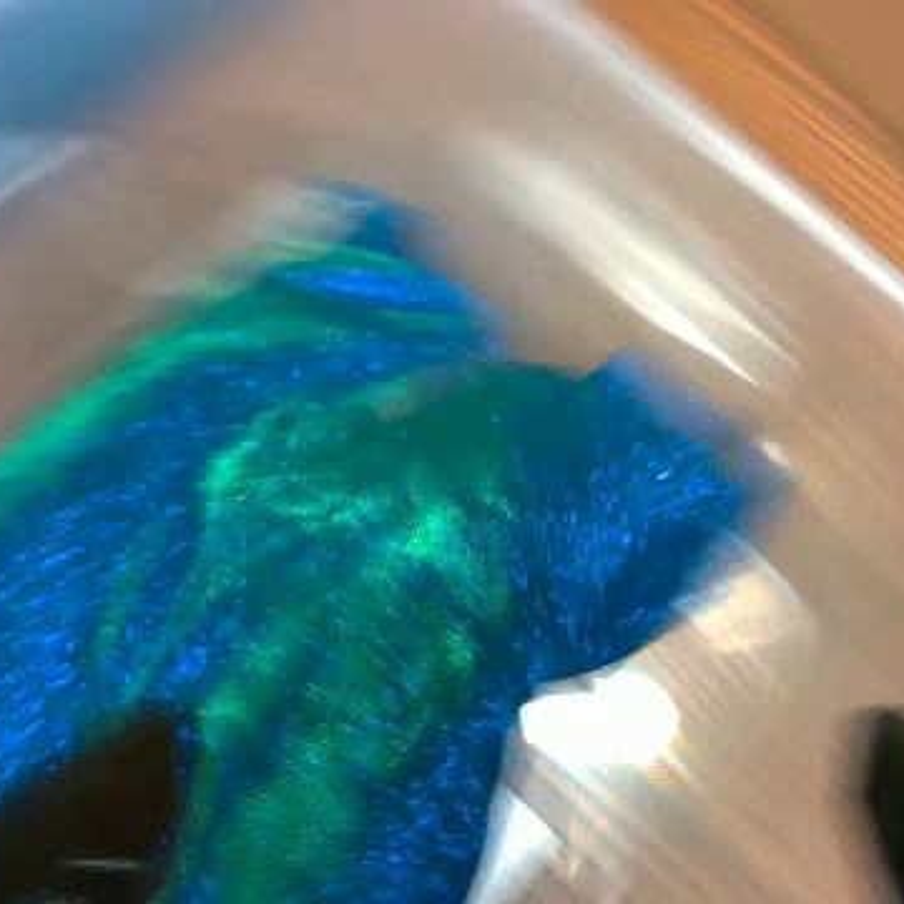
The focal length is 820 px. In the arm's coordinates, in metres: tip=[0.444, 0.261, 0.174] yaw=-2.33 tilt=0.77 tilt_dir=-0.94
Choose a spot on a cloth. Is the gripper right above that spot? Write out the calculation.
Cloth: pixel (302, 578)
Where the gripper would land: (438, 733)
Offset right in the image ≈ -0.039 m
Offset up in the image ≈ 0.041 m
Image right, in the arm's axes = (cos(yaw), sin(yaw)) = (cos(-2.33), sin(-2.33)) = (-0.688, -0.725)
Image up, in the arm's axes = (-sin(yaw), cos(yaw)) = (0.725, -0.688)
Move = offset right × image right + offset up × image up = -0.039 × (-0.688, -0.725) + 0.041 × (0.725, -0.688) = (0.057, 0.000) m
New position = tip + move = (0.444, 0.261) + (0.057, 0.000) = (0.501, 0.261) m
Distance to move = √(0.057² + 0.000²) = 0.057 m
Lined up (within 0.02 m)? 0.057 ≥ 0.02, so no
